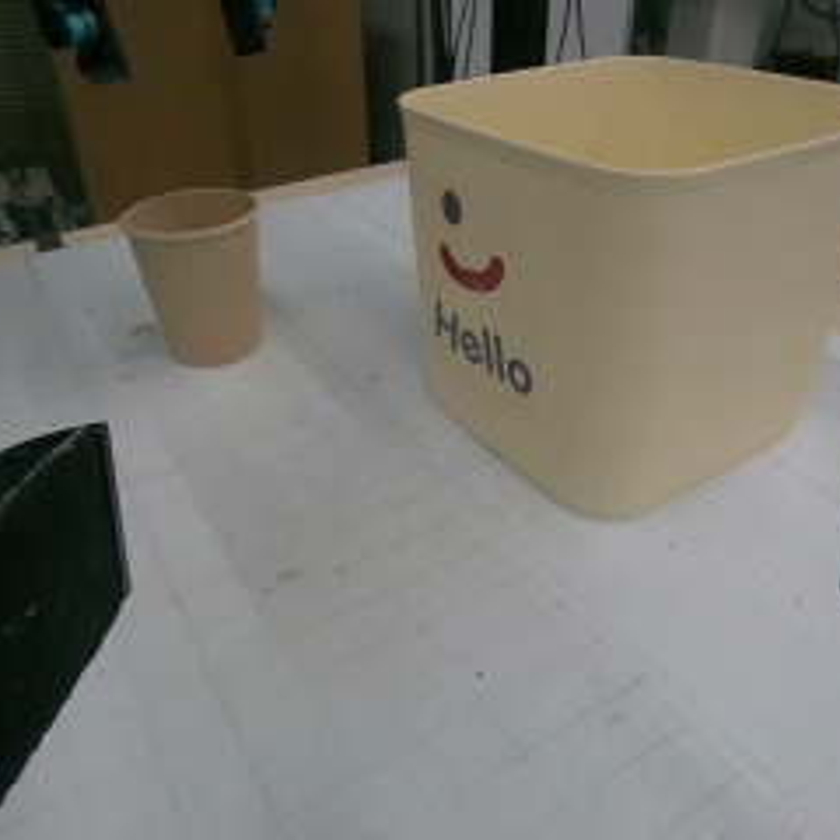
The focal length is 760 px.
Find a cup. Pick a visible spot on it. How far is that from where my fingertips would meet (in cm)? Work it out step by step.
Where the fingertips would meet: at (461, 463), depth ≈ 11.2 cm
Cup: at (197, 239), depth ≈ 37.7 cm
Forward = object depth - fingertip depth = 37.7 - 11.2 = 26.5 cm
Right of the fingertips ≈ -11.0 cm
Down from the fingertips ≈ -9.6 cm
Straight-line distance = sqrt(forward^2 + right^2 + down^2) = sqrt(26.5^2 + (-11.0)^2 + (-9.6)^2) = 30.3 cm
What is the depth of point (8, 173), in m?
2.143
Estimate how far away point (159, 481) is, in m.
0.344
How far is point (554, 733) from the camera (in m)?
0.231
